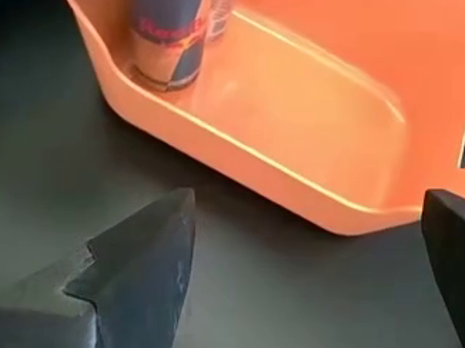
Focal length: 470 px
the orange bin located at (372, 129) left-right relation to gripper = right
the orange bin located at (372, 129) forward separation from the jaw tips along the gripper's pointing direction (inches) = 11.1
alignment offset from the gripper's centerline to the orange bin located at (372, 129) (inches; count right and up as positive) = [3.2, -3.4]
